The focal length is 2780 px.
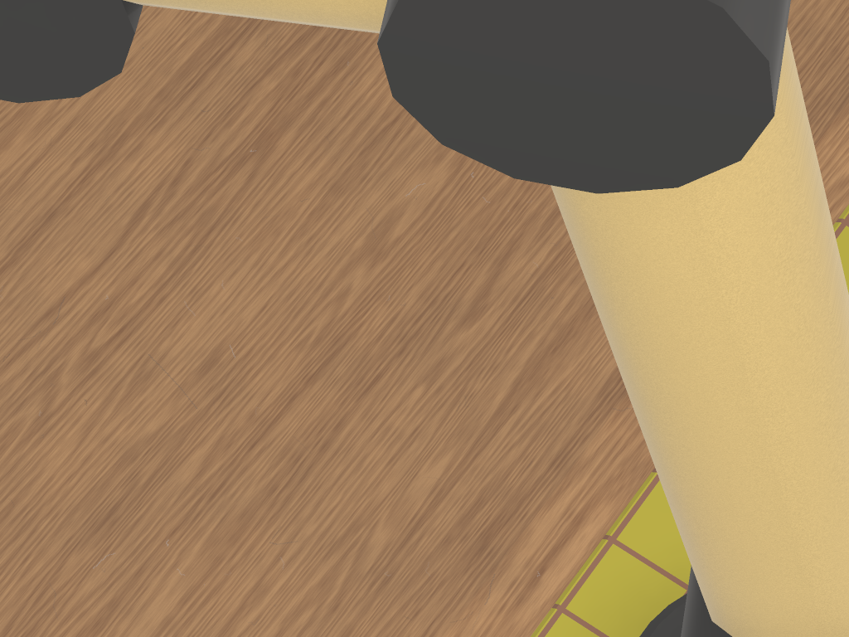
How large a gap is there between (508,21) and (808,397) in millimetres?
223

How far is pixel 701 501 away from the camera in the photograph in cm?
88.7

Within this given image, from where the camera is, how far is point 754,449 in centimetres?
84.9

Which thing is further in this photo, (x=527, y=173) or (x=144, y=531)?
(x=144, y=531)

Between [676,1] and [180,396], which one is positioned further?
[180,396]

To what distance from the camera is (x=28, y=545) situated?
1.930m

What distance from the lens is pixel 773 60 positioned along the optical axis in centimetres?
66.1

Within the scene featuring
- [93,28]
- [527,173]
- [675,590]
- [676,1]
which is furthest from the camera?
[675,590]

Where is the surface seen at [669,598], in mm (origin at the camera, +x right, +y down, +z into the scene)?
(103, 118, 1168)

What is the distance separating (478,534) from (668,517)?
0.769 m

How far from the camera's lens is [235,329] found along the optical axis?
6.641ft

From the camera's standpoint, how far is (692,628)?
1004 millimetres

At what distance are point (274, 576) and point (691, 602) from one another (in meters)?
0.936

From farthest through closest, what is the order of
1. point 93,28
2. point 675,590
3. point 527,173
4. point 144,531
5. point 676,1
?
point 144,531, point 675,590, point 93,28, point 527,173, point 676,1

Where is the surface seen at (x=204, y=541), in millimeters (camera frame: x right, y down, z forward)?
(-154, 155, 1938)

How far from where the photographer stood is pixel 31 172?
208.4cm

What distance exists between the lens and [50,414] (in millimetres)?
1982

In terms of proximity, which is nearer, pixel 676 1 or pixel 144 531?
pixel 676 1

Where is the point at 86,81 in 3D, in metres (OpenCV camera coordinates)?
(-0.101, -0.071, 0.832)

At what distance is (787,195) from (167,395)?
1.266 meters

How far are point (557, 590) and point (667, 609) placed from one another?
2.640ft

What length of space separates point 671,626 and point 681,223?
0.404 m

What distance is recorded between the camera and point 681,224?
74.9cm
